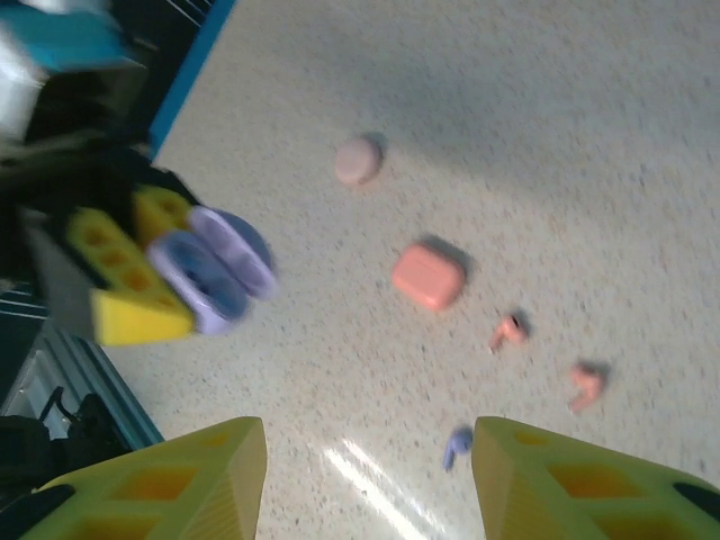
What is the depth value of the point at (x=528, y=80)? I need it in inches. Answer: Approximately 14.5 inches.
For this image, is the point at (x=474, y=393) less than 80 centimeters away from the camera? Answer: Yes.
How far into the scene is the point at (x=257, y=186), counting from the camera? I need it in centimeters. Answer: Approximately 52.0 centimeters.
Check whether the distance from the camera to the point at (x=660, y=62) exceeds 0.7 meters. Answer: No.
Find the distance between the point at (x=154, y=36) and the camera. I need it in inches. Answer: Approximately 25.8 inches.
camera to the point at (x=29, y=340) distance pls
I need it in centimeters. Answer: Approximately 71.6 centimeters.
